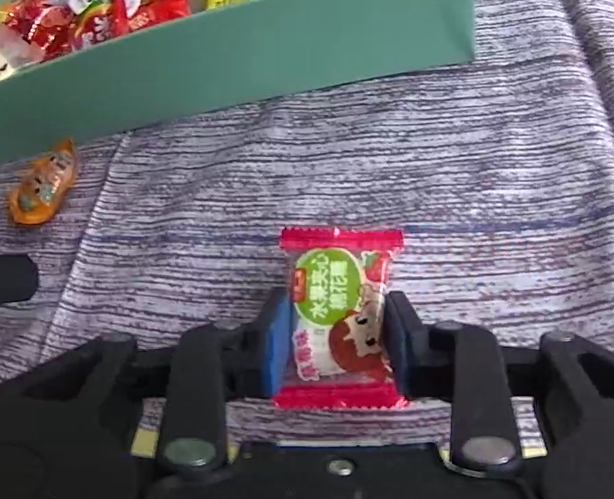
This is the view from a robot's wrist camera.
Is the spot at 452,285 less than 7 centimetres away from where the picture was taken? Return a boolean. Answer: False
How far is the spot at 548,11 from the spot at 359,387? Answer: About 212 millimetres.
